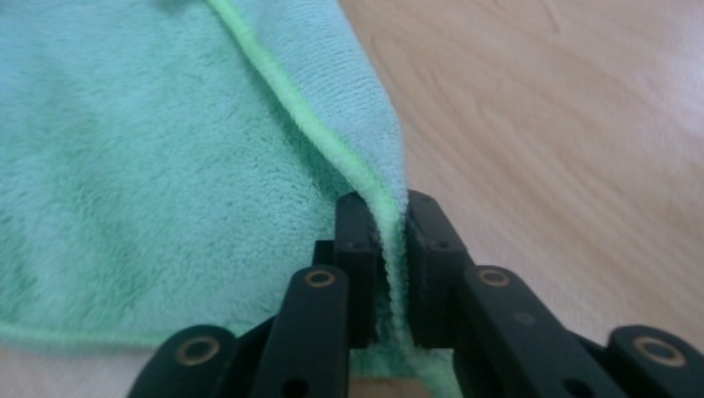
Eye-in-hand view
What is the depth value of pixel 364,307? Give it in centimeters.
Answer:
7.3
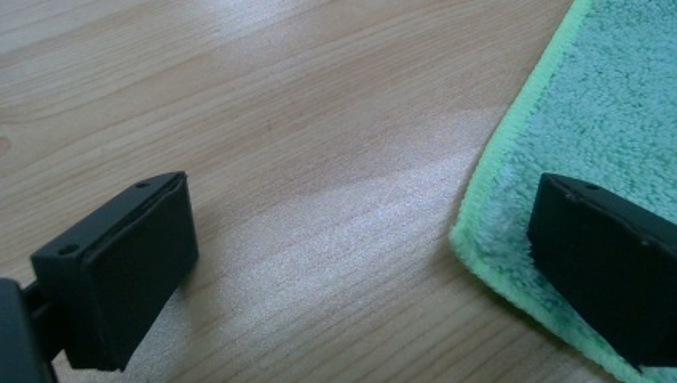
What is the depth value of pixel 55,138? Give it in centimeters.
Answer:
10.9
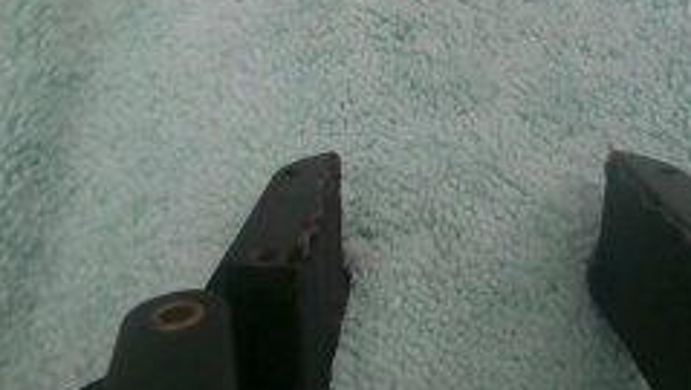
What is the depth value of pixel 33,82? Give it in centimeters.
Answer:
11.4
